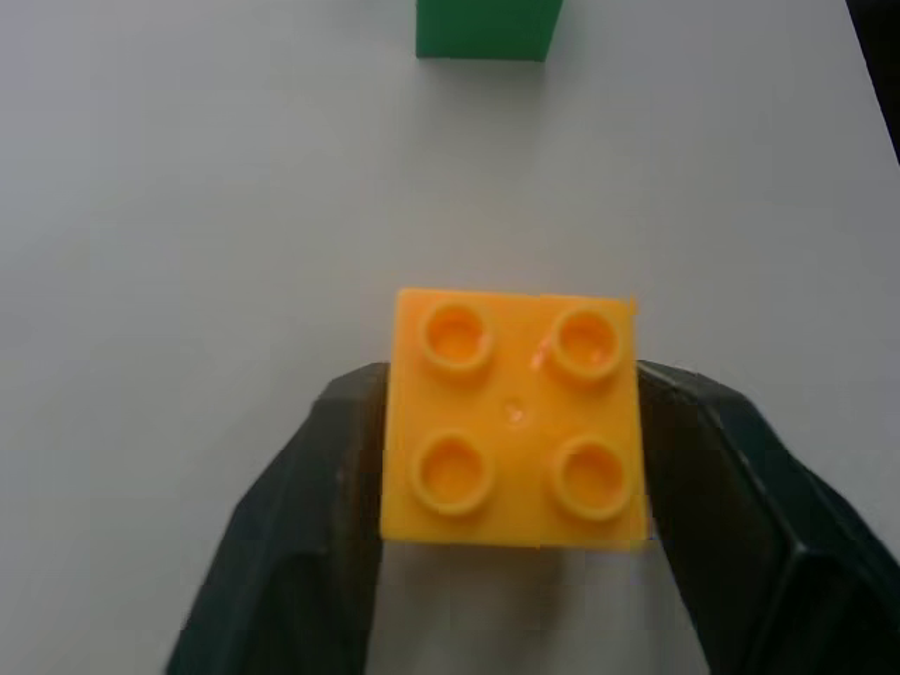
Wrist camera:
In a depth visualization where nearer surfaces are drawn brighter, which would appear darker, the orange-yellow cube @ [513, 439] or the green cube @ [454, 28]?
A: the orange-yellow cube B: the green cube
B
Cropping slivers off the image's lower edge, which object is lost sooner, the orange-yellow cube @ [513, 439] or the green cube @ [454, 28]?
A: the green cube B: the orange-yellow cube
B
